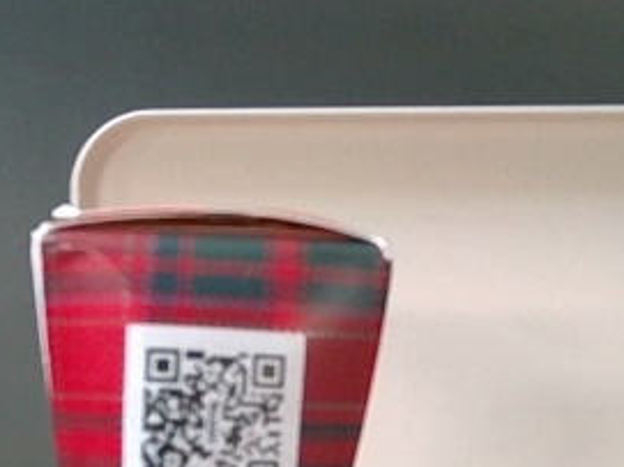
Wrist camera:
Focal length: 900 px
**The point at column 413, row 5 vs the box near column 212, row 412, which is nearer the lens?**
The box near column 212, row 412.

**Please estimate how far the point at column 247, row 249 lies from the box near column 212, row 412.**
About 0.020 m.

**What's the camera's distance to the point at column 436, row 383?**
About 0.407 m.

**Along the optical axis, what's the offset from the point at column 86, row 263 to the point at column 88, row 152?**
About 0.287 m.

**Is the camera closer to the point at column 236, row 452 than to the point at column 261, row 171? Return a boolean.**
True

**Depth estimate for the point at column 247, row 249, please.**
About 0.105 m.

